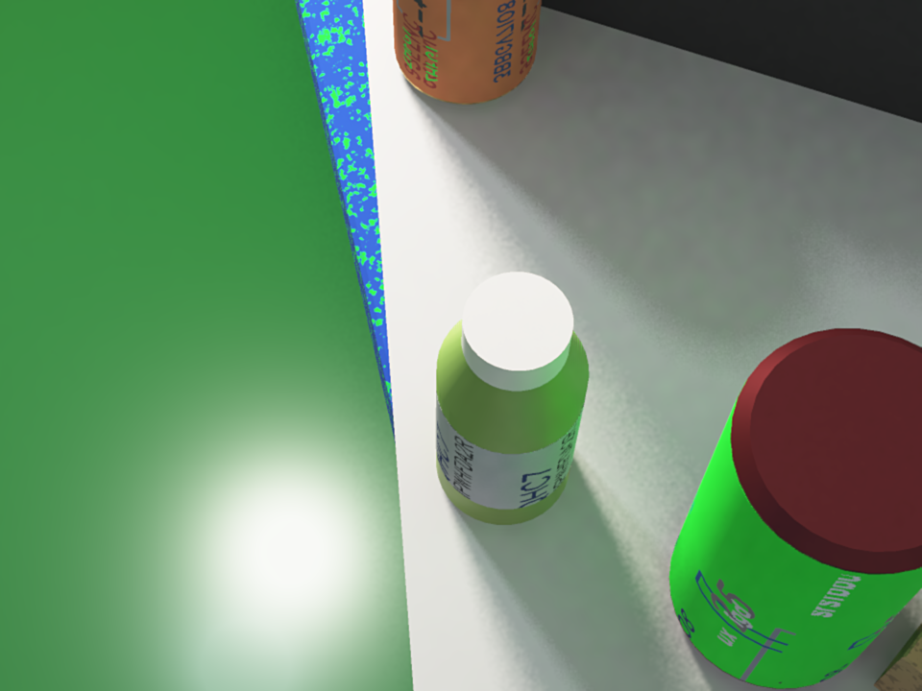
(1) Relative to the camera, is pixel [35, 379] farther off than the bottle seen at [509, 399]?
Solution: Yes.
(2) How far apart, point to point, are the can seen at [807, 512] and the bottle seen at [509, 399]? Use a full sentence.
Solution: Between the can seen at [807, 512] and the bottle seen at [509, 399], the distance is 0.092 m.
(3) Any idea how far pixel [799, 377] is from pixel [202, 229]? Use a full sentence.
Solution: The direct distance between pixel [799, 377] and pixel [202, 229] works out to 1.149 m.
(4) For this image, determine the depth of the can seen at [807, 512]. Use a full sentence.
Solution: From the viewpoint of this photo, the can seen at [807, 512] is 0.375 m away.
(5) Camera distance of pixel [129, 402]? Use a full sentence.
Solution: The estimated depth of pixel [129, 402] from the camera is 1.404 m.
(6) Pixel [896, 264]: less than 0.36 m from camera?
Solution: No.
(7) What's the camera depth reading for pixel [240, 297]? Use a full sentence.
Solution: The camera's distance to pixel [240, 297] comes out to 1.453 m.
